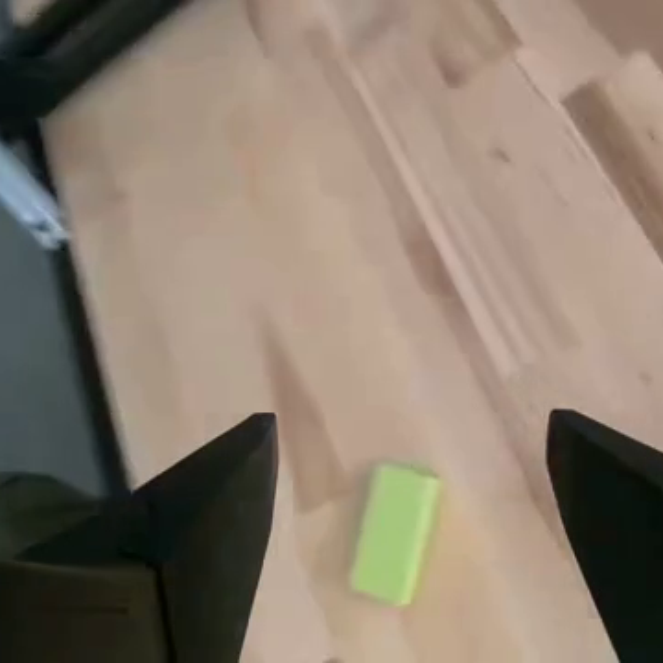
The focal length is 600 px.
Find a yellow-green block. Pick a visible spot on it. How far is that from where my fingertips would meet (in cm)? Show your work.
Where the fingertips would meet: at (420, 435), depth ≈ 10.9 cm
Yellow-green block: at (402, 496), depth ≈ 28.2 cm
Forward = object depth - fingertip depth = 28.2 - 10.9 = 17.3 cm
Right of the fingertips ≈ 0.8 cm
Down from the fingertips ≈ 5.8 cm
Total distance = sqrt(forward^2 + right^2 + down^2) = sqrt(17.3^2 + 0.8^2 + 5.8^2) = 18.3 cm
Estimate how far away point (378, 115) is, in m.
0.338
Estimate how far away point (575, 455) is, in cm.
9.3
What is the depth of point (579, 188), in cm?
28.6
